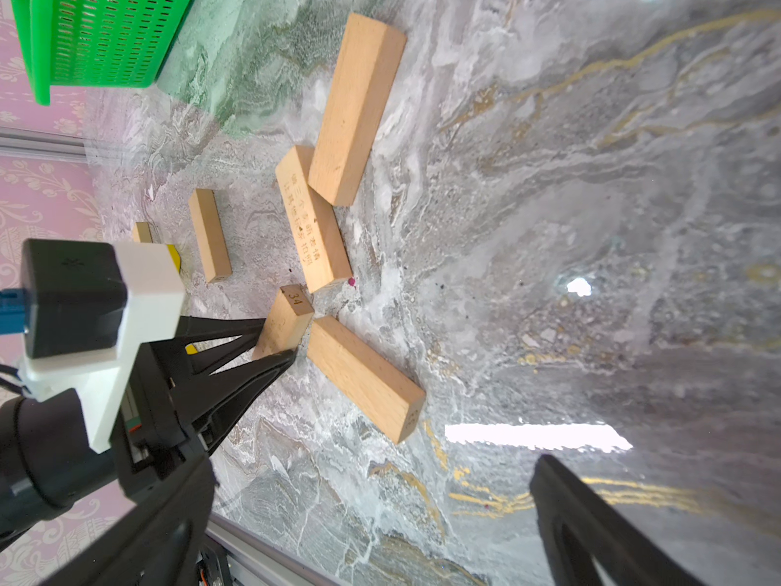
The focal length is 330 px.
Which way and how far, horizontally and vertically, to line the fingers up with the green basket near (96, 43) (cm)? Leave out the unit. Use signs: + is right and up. (-22.7, 13.4)
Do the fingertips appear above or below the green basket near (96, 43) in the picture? Below.
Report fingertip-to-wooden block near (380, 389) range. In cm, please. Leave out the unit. 6.7
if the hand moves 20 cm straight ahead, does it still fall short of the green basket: Yes.
